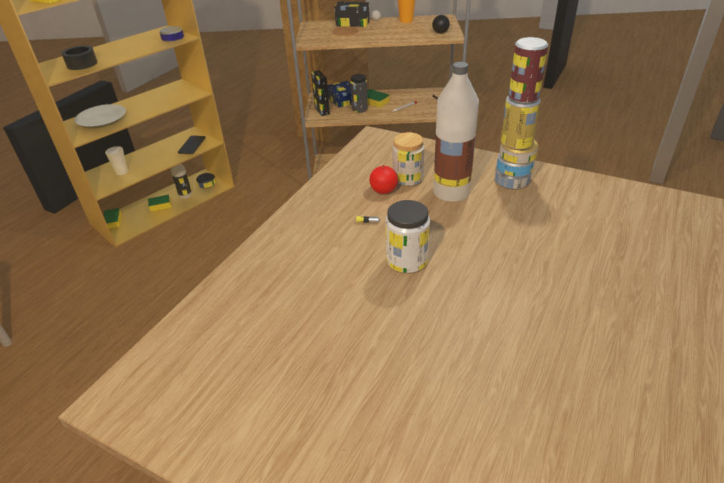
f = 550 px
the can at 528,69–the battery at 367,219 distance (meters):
0.5
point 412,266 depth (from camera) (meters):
1.1
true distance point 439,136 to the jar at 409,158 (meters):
0.1
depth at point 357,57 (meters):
2.8
